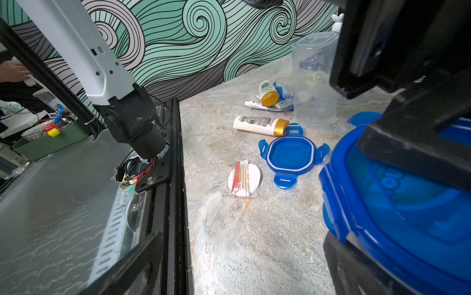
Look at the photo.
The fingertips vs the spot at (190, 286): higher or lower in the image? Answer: Higher
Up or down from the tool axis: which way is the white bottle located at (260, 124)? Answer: Down
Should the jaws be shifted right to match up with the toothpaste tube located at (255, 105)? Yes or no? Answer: Yes
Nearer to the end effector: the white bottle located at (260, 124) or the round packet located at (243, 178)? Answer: The round packet
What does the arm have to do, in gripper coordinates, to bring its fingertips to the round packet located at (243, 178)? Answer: Right 4mm / down 86mm / forward 167mm
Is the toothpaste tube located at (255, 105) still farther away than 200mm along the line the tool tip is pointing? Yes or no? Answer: Yes
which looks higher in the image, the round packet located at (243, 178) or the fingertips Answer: The round packet located at (243, 178)
